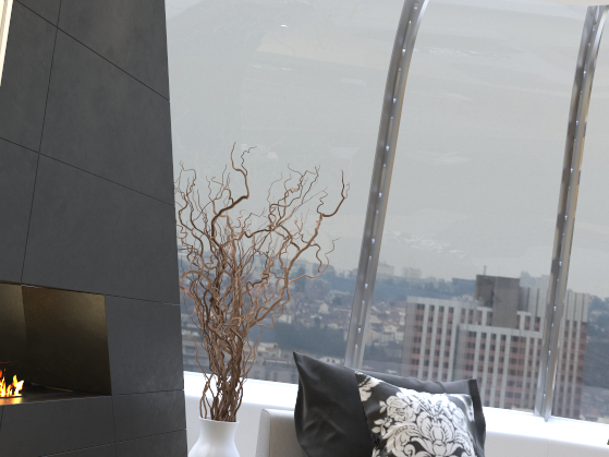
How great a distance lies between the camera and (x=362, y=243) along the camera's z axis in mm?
6277

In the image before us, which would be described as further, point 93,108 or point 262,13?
point 262,13

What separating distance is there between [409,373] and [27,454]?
359 cm

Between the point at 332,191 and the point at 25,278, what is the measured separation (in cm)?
325

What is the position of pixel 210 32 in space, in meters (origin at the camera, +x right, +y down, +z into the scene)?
(-0.58, -1.21, 5.93)

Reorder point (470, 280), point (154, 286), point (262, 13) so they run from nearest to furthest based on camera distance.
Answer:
point (154, 286) < point (262, 13) < point (470, 280)

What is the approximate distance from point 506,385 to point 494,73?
2061 millimetres

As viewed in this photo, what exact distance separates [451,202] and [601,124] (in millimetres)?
1033

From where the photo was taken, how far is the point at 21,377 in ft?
11.5

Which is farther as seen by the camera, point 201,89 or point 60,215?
point 201,89

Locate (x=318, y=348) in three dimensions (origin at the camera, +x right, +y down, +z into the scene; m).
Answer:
(0.09, 0.79, 6.41)

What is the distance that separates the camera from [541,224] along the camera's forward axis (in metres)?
6.30

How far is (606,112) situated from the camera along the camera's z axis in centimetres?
609

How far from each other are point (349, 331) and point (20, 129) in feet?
12.0

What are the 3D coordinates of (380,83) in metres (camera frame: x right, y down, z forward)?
(0.48, -0.91, 6.08)

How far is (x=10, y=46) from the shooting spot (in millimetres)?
2978

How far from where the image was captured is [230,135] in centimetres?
610

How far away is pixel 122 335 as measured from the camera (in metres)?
3.93

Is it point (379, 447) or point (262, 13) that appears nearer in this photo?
point (379, 447)

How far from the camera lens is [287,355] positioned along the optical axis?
6.41 m

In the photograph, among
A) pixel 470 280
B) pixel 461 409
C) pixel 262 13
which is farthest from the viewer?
pixel 470 280

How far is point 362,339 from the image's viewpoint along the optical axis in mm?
6113

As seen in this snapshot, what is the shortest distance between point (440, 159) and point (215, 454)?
2368 millimetres
